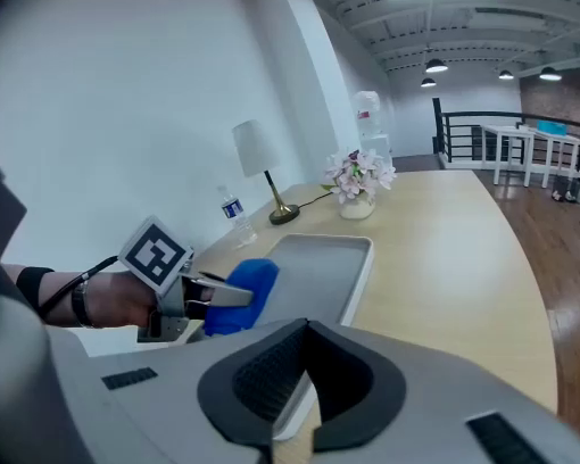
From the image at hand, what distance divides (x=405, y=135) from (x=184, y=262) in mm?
5406

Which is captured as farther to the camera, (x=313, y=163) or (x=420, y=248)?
(x=313, y=163)

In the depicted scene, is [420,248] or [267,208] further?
[267,208]

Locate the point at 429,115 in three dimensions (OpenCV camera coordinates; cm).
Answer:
(356.5, -315.5, 318.0)

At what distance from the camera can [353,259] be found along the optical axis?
341 millimetres

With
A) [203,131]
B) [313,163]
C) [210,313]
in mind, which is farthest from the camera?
[313,163]

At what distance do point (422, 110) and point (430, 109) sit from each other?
226 mm

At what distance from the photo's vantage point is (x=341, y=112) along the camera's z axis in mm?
1156

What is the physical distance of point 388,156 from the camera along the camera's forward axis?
1512 millimetres

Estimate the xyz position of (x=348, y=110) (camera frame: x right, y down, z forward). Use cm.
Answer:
(48.1, -105.7, 126.3)

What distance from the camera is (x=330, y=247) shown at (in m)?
0.408

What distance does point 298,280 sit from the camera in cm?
35.7

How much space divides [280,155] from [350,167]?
0.768 meters

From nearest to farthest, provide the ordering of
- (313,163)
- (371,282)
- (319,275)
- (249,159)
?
1. (371,282)
2. (319,275)
3. (249,159)
4. (313,163)

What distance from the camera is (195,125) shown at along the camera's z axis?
2.186 ft

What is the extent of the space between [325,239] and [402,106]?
5.307 m

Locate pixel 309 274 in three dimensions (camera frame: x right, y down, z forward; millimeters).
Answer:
(42, 91, 358)

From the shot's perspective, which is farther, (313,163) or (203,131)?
(313,163)

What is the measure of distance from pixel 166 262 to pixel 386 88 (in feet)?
18.508

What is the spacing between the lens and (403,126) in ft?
11.816

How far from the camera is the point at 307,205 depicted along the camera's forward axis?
29.10 inches

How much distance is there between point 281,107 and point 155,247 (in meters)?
1.238

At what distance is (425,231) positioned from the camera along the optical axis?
0.336 m
